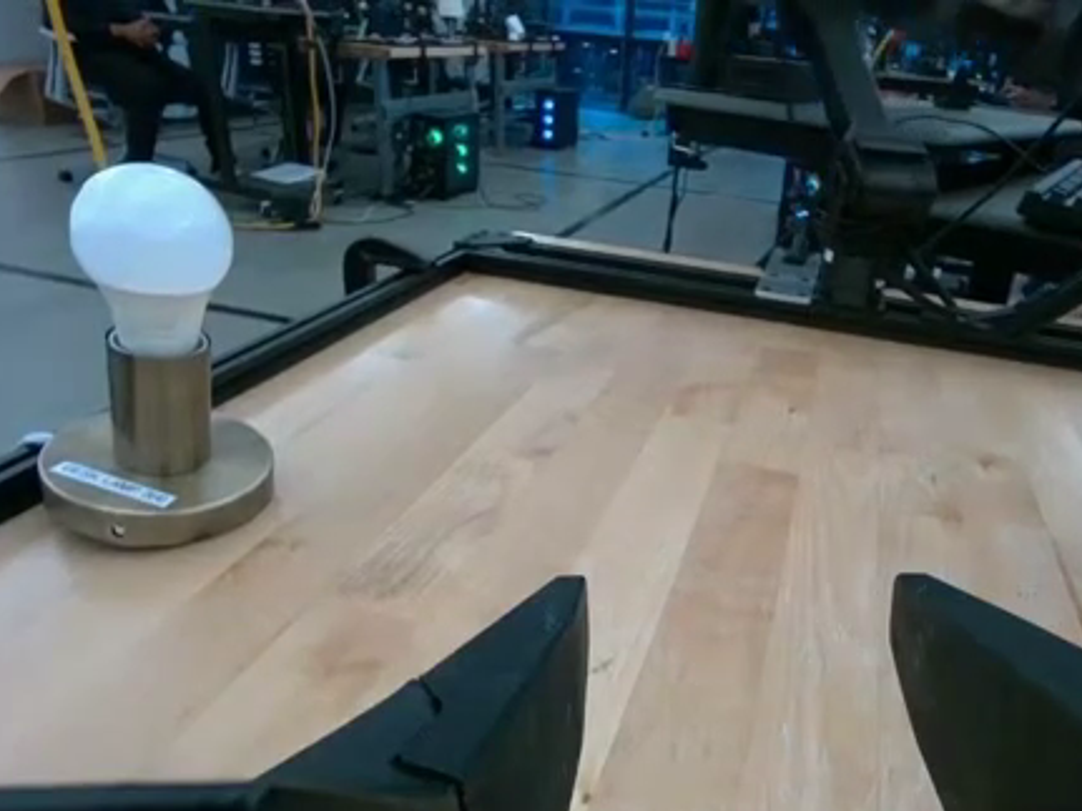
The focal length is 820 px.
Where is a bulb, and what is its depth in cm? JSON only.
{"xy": [149, 227], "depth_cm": 32.1}
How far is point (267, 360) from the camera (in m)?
0.54
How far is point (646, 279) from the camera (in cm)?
76.4
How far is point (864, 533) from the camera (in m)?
0.44
